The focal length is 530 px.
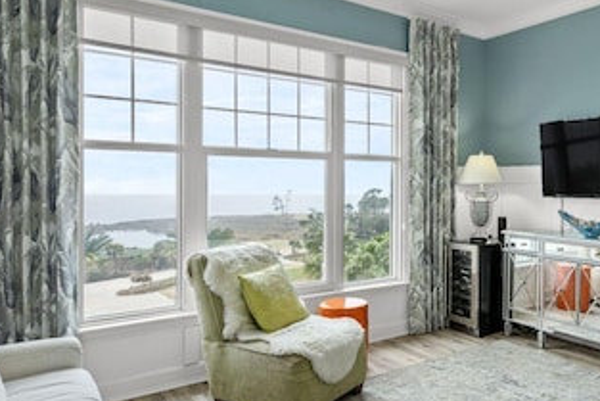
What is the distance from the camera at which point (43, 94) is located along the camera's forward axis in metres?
3.13

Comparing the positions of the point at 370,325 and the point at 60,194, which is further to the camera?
the point at 370,325

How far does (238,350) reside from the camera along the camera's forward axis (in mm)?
3017

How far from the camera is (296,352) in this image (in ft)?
9.05

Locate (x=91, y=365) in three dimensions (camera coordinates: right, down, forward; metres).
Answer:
(-1.16, 0.95, 3.41)

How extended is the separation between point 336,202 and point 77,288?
1.83 m

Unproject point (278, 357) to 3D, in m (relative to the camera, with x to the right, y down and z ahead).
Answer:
(-0.08, 0.80, 2.81)

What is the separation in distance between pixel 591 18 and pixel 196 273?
3.52 metres

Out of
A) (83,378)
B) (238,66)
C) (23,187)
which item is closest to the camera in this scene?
(83,378)

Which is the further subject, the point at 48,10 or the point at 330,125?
the point at 330,125

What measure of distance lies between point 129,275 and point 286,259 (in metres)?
1.07

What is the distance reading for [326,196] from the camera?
166 inches

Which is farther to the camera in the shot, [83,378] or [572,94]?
[572,94]

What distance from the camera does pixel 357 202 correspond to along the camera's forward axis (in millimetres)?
4344

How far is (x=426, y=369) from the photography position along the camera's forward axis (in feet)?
11.6

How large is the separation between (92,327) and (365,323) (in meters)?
1.64

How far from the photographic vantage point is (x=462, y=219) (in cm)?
471

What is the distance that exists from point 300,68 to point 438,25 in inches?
54.9

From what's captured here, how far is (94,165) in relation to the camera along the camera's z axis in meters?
3.47

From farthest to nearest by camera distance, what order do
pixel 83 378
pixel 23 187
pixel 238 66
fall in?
pixel 238 66
pixel 23 187
pixel 83 378

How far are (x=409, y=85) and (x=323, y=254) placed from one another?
5.24 ft

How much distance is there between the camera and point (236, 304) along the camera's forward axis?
3144 mm

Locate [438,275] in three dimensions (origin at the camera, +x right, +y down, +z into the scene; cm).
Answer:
(123, 66, 449)
